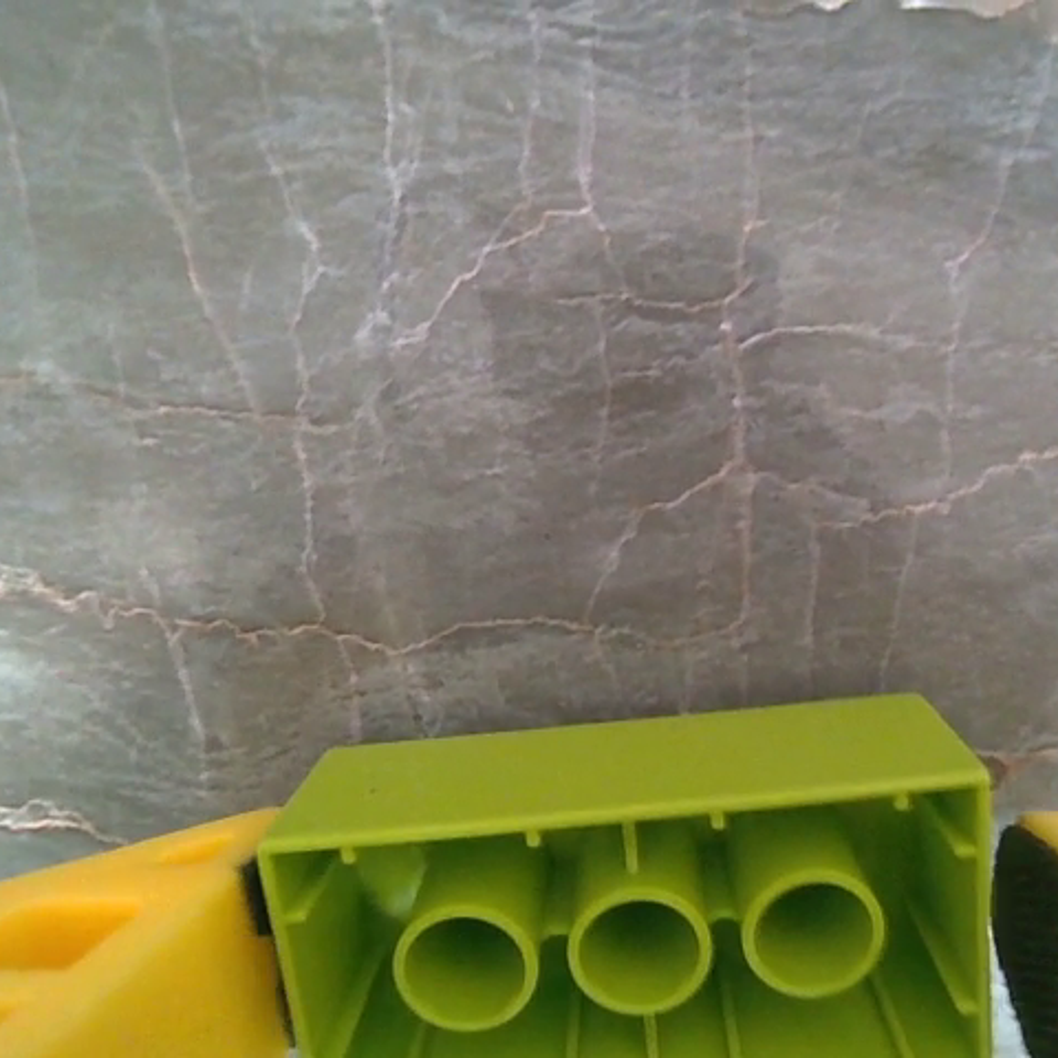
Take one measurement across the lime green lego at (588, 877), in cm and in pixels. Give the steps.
Real size ≈ 6.4 cm
Edges: (263, 877), (988, 877)
Apparent size = 988 − 263 = 725 px
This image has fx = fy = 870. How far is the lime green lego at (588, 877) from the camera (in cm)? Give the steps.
Distance = focal length × real size ÷ apparent size = 870 × 6.4 ÷ 725 = 7.7 cm
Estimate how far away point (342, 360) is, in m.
0.088
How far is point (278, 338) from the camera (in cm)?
8.8
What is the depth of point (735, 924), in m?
0.087
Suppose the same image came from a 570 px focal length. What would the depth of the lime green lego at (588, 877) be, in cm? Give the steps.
Distance = focal length × real size ÷ apparent size = 570 × 6.4 ÷ 725 = 5.0 cm
